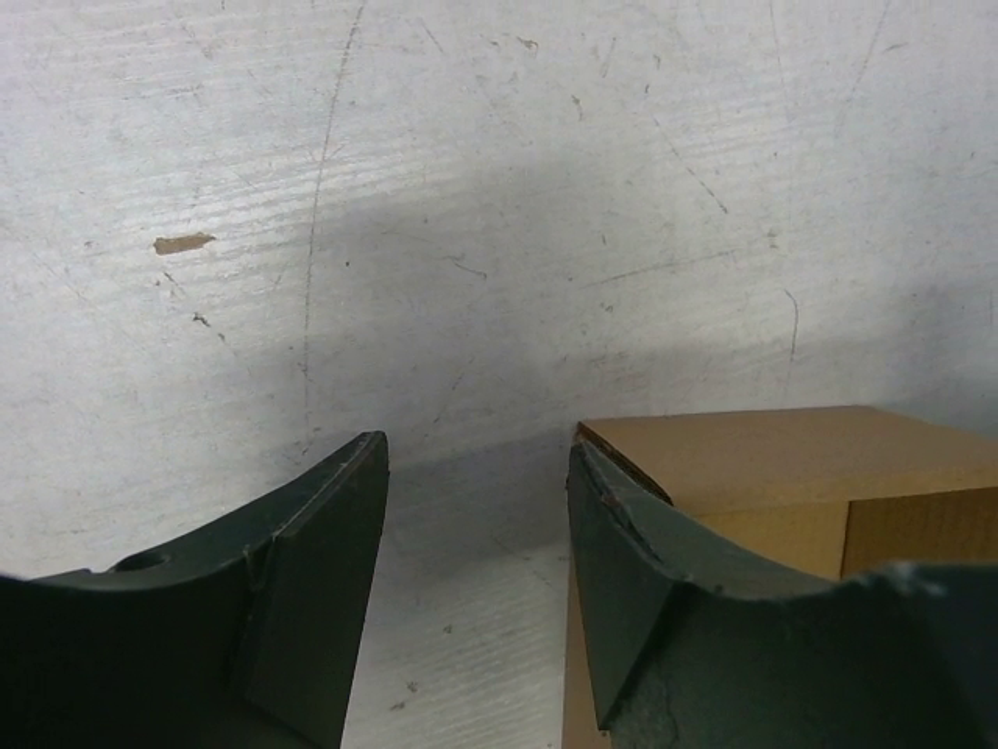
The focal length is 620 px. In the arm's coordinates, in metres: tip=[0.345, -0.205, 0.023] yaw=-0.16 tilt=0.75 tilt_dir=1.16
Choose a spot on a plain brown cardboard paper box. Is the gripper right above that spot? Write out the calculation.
Plain brown cardboard paper box: at (833, 492)
Spot straight below the gripper: (469, 443)
Error right in the picture ≈ 0.071 m
Error up in the picture ≈ -0.002 m
Picture right, in the arm's axes = (cos(yaw), sin(yaw)) = (cos(-0.16), sin(-0.16)) = (0.987, -0.159)
Picture up, in the arm's axes = (-sin(yaw), cos(yaw)) = (0.159, 0.987)
Move = error right × picture right + error up × picture up = 0.071 × (0.987, -0.159) + (-0.002) × (0.159, 0.987) = (0.070, -0.013) m
Target = tip + move = (0.345, -0.205) + (0.070, -0.013) = (0.415, -0.218) m
Length of the move = √(0.070² + (-0.013)²) = 0.071 m
Lined up (within 0.02 m)? 0.071 ≥ 0.02, so no
